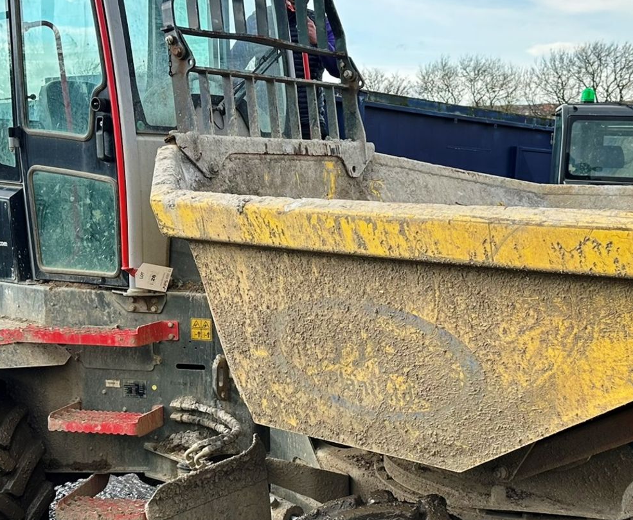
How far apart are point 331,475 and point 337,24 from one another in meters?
2.03

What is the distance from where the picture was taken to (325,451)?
284 centimetres

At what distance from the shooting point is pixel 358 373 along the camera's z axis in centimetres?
221

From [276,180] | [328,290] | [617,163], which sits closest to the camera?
[328,290]

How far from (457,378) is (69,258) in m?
2.06

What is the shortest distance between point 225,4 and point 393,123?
5.00 m

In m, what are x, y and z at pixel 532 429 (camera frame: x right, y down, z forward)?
(0.44, 0.35, 1.88)

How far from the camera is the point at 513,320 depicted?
1.88 metres

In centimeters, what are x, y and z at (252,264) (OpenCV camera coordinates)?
(-16, 1, 240)

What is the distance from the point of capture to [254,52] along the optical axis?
3948 mm

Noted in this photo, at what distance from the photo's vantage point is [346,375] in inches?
88.1

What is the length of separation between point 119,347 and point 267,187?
0.85 metres

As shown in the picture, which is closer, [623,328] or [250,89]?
[623,328]

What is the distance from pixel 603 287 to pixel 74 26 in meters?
2.47

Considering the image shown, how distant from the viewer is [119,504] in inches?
135

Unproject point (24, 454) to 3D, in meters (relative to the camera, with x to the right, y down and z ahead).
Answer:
(-1.13, 0.76, 3.72)

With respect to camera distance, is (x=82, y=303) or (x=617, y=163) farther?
(x=617, y=163)

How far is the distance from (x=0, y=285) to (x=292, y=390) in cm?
197

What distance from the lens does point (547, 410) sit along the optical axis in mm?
1848

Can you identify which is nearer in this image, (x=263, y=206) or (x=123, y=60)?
(x=263, y=206)

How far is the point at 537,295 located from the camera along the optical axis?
1837 mm

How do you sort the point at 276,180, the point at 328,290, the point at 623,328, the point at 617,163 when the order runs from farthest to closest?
the point at 617,163 > the point at 276,180 > the point at 328,290 > the point at 623,328

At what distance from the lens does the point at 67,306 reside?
3.63 metres
